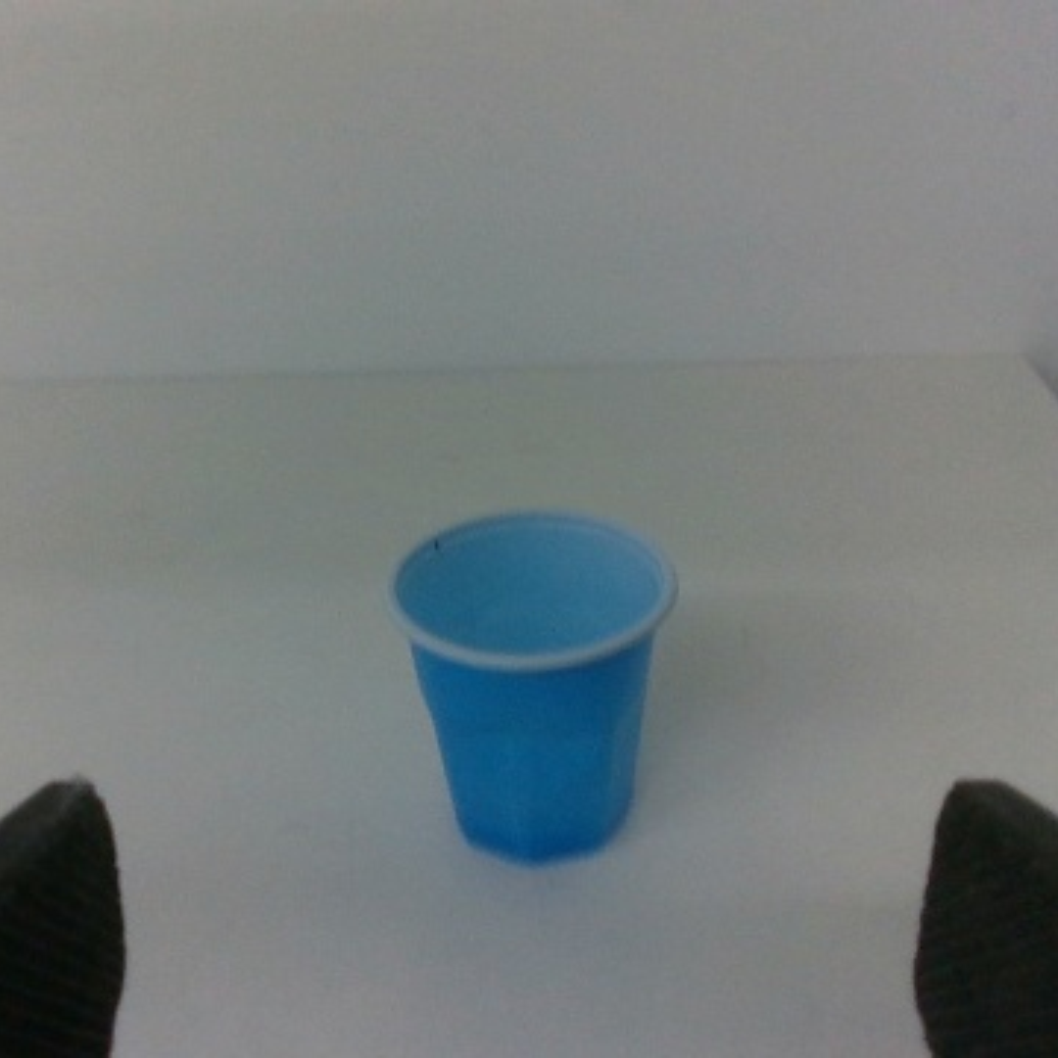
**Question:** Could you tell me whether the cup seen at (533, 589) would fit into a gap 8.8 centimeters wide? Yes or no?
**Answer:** Yes

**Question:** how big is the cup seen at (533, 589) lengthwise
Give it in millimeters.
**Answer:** 89 millimeters

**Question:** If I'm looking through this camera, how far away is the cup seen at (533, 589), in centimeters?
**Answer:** 35.4 centimeters

